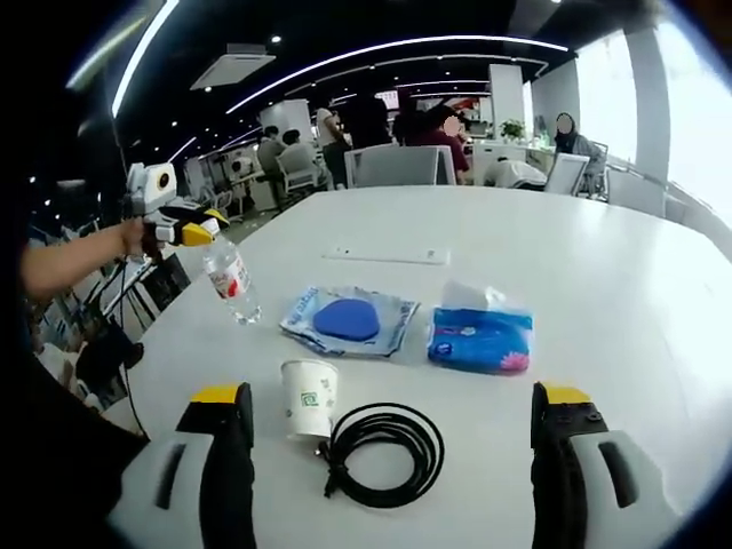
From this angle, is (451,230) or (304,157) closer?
(451,230)

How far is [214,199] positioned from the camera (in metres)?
3.768

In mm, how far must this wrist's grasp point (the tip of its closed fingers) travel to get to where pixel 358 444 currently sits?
162

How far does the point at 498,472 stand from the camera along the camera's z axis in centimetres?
17.0

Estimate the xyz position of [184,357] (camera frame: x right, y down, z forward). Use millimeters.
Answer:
(-415, 162, 353)

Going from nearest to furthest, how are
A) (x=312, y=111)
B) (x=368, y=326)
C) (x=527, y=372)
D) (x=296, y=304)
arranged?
1. (x=527, y=372)
2. (x=368, y=326)
3. (x=296, y=304)
4. (x=312, y=111)

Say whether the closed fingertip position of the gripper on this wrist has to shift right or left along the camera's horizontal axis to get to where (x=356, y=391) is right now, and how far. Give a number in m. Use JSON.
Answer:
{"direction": "left", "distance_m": 0.048}

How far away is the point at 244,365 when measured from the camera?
1.102ft

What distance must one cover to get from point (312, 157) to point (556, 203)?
291.1 cm

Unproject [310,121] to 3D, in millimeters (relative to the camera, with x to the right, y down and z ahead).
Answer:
(-1610, -3402, 4256)

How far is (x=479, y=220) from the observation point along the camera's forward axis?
25.35 inches

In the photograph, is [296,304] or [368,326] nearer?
[368,326]

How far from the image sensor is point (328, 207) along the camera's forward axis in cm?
93.2

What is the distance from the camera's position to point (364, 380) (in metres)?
0.299

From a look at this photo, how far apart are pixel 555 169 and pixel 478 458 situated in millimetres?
1528

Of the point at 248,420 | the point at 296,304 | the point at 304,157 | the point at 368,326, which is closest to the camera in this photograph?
the point at 248,420

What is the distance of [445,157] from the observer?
1113mm

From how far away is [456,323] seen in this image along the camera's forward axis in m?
0.307

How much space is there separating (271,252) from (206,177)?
5322 millimetres

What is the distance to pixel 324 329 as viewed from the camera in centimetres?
36.8

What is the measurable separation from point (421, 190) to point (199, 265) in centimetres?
200.3

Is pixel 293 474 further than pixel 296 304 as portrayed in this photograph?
No

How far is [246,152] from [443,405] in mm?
5958

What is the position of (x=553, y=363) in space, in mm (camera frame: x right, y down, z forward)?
(231, 116, 260)

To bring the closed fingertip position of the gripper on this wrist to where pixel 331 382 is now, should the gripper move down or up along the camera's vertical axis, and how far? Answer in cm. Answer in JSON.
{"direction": "down", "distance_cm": 6.2}

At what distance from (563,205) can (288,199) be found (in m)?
3.442

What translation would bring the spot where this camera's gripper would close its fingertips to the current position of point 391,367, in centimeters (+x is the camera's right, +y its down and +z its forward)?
(-0.2, 6.4, 18.2)
